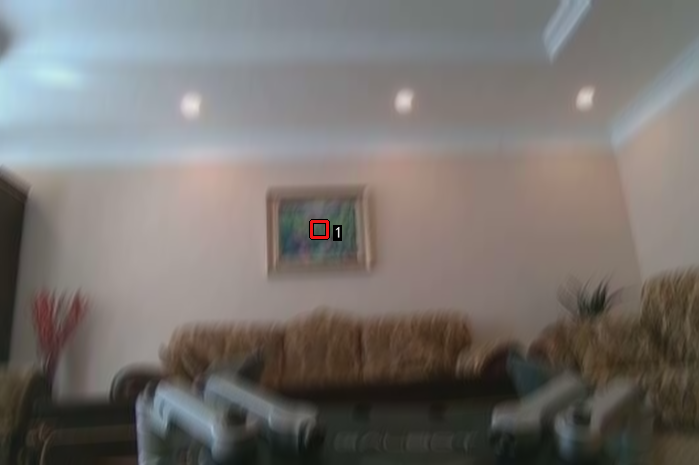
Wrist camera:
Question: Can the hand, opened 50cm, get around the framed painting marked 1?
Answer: No

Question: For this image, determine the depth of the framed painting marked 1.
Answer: 374cm

